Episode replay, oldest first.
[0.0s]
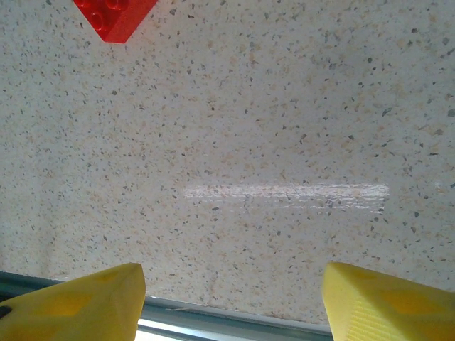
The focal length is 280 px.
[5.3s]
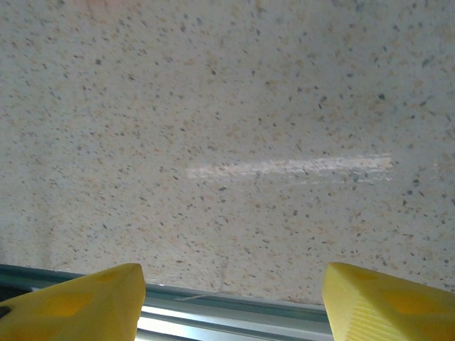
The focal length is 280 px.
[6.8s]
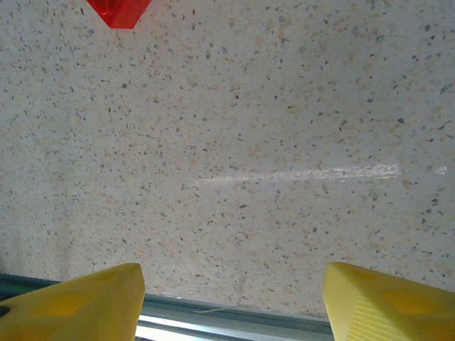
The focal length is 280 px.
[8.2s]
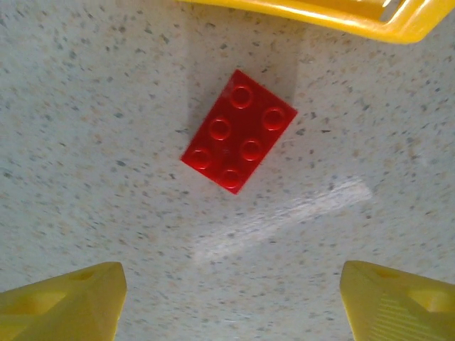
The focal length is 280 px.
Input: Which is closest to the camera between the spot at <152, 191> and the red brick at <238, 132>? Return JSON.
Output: {"value": "red brick at <238, 132>"}
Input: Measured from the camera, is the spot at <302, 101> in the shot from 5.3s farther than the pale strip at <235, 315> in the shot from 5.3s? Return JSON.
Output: {"value": false}
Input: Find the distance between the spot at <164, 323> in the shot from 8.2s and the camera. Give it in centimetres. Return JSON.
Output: {"value_cm": 19.3}
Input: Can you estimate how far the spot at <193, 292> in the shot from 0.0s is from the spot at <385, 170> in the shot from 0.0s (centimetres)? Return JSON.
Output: {"value_cm": 18.3}
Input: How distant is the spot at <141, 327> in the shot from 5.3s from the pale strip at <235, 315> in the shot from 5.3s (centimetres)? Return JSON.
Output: {"value_cm": 12.1}
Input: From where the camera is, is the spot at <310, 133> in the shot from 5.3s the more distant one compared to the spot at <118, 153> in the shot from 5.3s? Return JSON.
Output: {"value": false}
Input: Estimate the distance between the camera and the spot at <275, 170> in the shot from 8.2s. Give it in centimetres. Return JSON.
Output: {"value_cm": 14.6}
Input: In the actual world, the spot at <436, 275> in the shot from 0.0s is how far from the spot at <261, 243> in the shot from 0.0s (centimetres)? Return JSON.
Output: {"value_cm": 10.7}
